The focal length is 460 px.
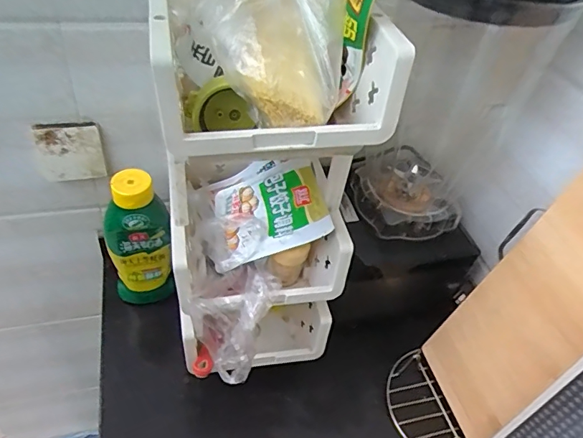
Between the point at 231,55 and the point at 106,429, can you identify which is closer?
the point at 231,55

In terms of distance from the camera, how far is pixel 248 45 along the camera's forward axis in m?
0.360

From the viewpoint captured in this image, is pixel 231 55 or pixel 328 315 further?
pixel 328 315

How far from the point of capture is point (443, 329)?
69.8cm

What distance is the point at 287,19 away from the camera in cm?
38.5

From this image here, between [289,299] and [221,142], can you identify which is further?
[289,299]

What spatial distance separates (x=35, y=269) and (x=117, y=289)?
0.599 feet

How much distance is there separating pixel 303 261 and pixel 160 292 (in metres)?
0.276

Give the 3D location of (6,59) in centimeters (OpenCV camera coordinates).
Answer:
(-33.6, -18.8, 52.8)

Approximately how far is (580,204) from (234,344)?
1.314ft

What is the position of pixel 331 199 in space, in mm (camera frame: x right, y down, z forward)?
(46, -22, 536)

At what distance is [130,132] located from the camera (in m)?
0.677

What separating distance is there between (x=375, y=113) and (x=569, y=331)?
34.1 centimetres

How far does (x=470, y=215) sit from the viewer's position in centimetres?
76.2

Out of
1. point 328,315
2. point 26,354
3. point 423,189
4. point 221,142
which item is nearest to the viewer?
point 221,142

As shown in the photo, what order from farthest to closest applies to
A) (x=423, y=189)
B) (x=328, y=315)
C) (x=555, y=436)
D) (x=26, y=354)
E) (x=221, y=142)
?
(x=26, y=354) → (x=423, y=189) → (x=328, y=315) → (x=555, y=436) → (x=221, y=142)

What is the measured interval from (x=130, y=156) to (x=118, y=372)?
0.322 meters

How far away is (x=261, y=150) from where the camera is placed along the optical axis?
0.379m

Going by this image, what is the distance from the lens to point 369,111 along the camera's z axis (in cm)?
40.6

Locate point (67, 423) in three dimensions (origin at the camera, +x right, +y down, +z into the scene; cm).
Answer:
(-58.8, 53.4, 118.0)

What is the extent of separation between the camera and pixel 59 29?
529 millimetres

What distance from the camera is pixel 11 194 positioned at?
0.665 meters
